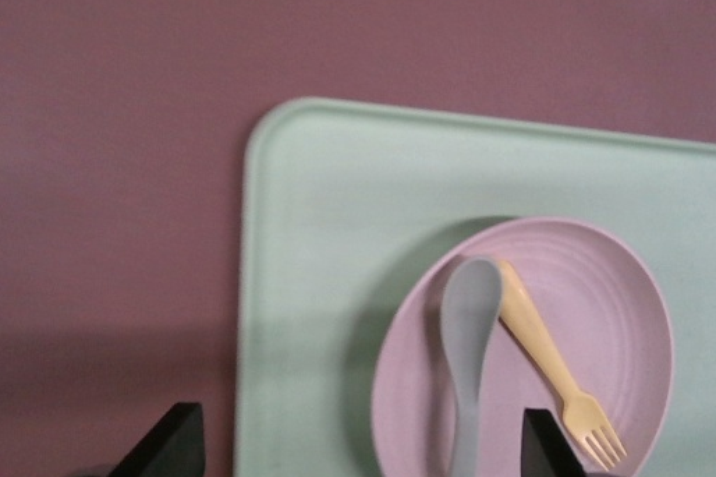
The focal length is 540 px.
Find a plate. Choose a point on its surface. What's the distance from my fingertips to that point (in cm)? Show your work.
Where the fingertips would meet: pixel (363, 437), depth: about 16.4 cm
Plate: pixel (598, 300), depth: about 32.7 cm
Forward = object depth - fingertip depth = 32.7 - 16.4 = 16.3 cm
Right of the fingertips: about 13.2 cm
Down from the fingertips: about -2.1 cm
Total distance = sqrt(forward^2 + right^2 + down^2) = sqrt(16.3^2 + 13.2^2 + (-2.1)^2) = 21.1 cm
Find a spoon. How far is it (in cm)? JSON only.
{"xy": [474, 289], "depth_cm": 28.7}
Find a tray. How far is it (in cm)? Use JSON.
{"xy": [362, 193], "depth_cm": 28.5}
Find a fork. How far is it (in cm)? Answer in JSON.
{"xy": [585, 421], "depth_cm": 32.6}
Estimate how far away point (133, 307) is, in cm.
25.7
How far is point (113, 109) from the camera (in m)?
0.25
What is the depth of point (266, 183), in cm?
26.8
